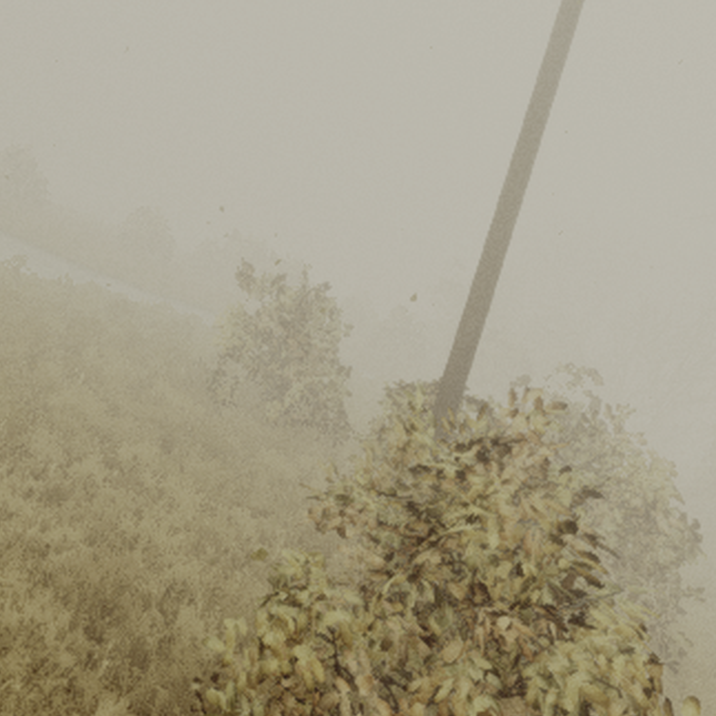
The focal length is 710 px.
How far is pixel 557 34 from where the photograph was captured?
26.8ft

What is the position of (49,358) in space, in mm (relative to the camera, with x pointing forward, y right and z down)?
(10826, -4930, 2)

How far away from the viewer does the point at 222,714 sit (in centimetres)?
405

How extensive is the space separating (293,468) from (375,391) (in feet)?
36.7

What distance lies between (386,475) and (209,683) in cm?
184

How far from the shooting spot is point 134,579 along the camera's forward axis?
19.1ft

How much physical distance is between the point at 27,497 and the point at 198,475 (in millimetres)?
1878

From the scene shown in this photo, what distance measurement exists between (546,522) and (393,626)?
1.08 m

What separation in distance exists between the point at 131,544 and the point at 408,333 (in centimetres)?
2583

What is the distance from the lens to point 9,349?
977 cm

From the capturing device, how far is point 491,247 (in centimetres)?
813

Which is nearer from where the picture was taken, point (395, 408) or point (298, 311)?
point (395, 408)

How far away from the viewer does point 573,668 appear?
3.95 m

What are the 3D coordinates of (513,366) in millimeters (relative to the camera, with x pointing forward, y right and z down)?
(31518, 6512, 361)

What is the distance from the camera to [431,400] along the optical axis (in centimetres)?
938

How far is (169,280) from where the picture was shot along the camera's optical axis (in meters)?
25.9

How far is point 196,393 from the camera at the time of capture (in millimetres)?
11613

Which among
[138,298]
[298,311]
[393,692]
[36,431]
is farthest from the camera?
[138,298]

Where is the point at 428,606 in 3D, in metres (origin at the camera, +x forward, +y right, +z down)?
(4.86, 0.45, 1.66)

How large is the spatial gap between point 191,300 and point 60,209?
14.1 metres

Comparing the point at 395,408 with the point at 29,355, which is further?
the point at 29,355

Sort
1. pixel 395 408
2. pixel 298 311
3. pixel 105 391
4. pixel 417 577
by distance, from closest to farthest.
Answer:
pixel 417 577 → pixel 395 408 → pixel 105 391 → pixel 298 311

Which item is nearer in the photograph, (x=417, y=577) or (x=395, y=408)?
(x=417, y=577)
